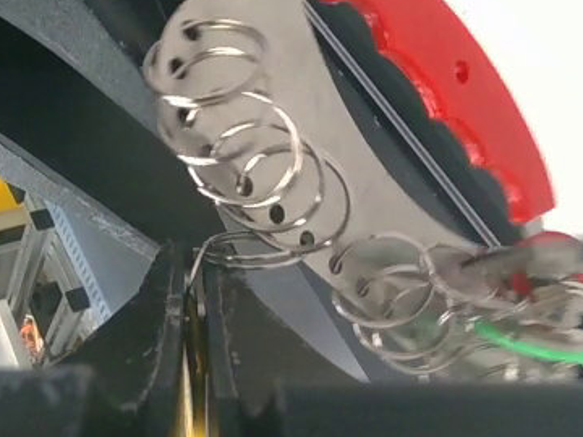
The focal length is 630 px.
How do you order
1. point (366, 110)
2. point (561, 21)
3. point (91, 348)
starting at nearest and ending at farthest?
point (91, 348) → point (561, 21) → point (366, 110)

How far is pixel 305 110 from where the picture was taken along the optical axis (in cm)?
13.7

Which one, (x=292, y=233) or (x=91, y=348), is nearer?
(x=91, y=348)

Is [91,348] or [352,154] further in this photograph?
[352,154]

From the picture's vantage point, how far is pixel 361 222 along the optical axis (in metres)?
0.145

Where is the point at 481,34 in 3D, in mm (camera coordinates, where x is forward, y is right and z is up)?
(328, 95, 93)

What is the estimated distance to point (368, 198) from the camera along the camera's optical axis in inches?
5.75

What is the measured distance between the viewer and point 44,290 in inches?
34.85

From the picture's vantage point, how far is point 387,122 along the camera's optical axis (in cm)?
38.4

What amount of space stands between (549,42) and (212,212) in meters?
0.216

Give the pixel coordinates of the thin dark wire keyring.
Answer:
[222,248]

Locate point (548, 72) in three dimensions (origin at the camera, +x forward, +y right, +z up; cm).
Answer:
(30.8, 11.9, 6.9)

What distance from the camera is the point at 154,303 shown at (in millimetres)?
100

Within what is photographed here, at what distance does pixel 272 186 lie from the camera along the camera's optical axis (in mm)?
130

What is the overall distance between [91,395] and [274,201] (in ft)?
0.312

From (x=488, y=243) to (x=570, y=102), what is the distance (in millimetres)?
87

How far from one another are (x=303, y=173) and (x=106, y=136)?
0.051 meters

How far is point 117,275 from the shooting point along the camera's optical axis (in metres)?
0.692
